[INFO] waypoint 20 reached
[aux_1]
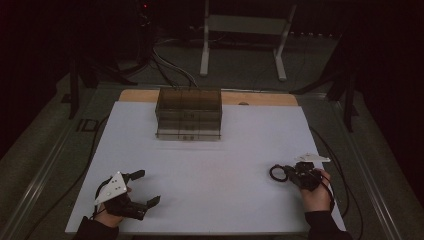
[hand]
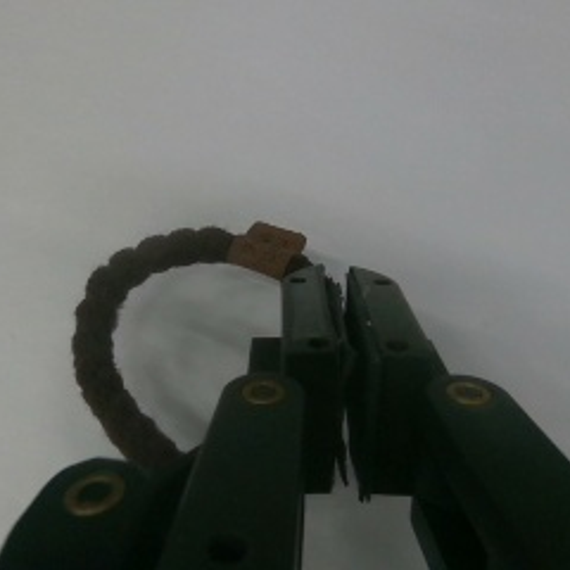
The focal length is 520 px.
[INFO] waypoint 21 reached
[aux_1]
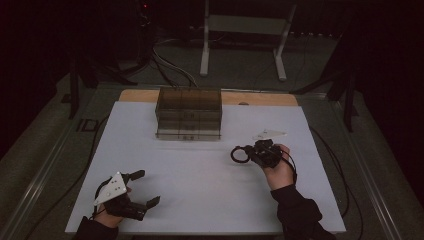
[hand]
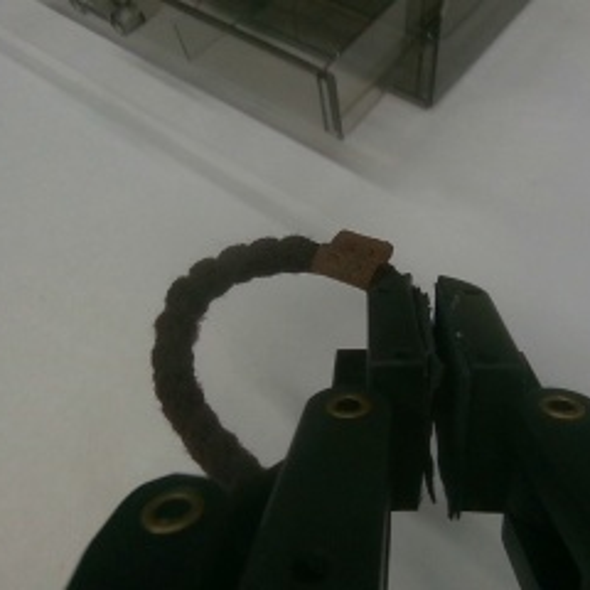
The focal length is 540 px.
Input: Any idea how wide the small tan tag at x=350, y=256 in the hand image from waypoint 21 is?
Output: The small tan tag at x=350, y=256 in the hand image from waypoint 21: about 0.012 m.
